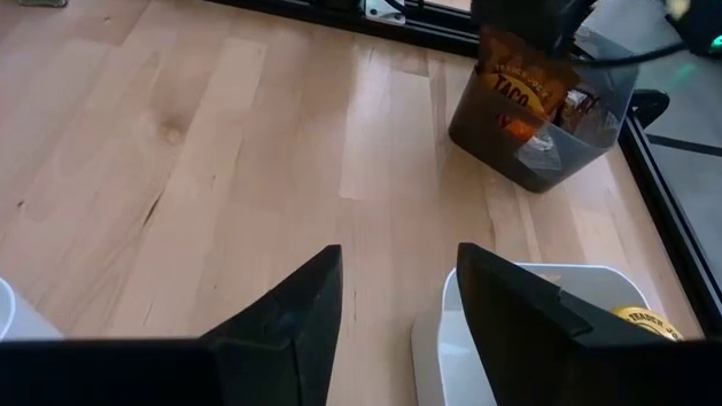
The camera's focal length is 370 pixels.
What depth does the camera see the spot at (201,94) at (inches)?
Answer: Around 14 in.
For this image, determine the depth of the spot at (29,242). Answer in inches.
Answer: Around 10 in.
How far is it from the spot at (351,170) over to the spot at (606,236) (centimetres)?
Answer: Around 26 cm.
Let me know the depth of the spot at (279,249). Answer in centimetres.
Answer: Around 29 cm.
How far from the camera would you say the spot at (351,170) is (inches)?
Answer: Around 14 in.
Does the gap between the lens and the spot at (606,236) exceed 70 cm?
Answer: No.
